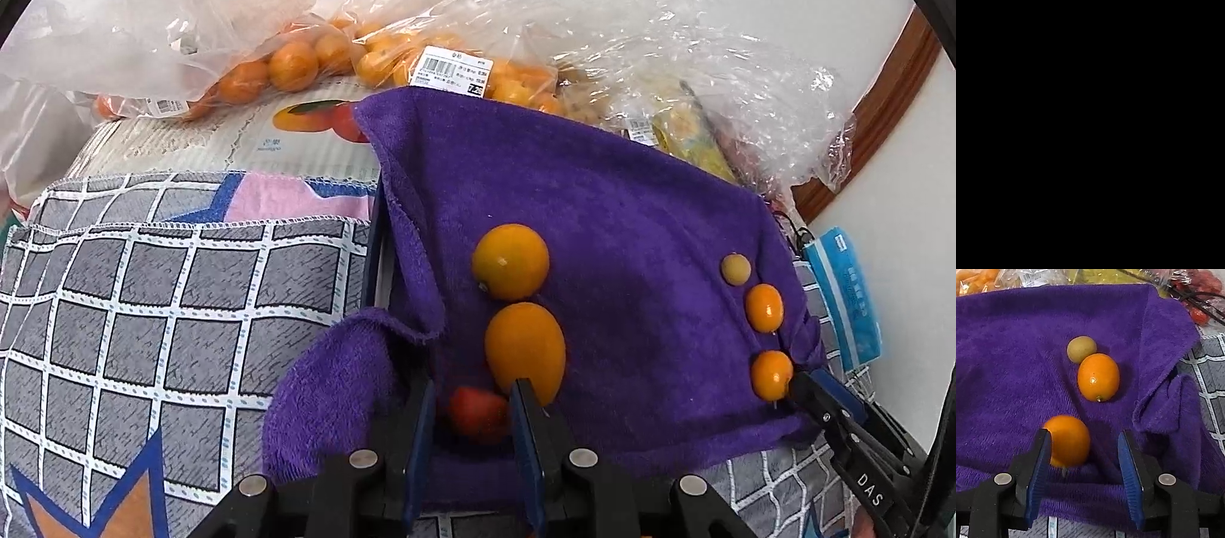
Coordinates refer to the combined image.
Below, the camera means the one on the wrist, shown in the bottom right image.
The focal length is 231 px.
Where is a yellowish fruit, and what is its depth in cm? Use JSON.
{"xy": [1081, 348], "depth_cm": 19.1}
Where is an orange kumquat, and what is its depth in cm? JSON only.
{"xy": [1067, 441], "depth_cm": 12.9}
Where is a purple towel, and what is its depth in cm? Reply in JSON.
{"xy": [991, 355], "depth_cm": 22.0}
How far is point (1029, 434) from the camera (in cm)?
16.1
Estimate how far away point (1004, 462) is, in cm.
14.7
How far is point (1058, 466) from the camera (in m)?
0.134
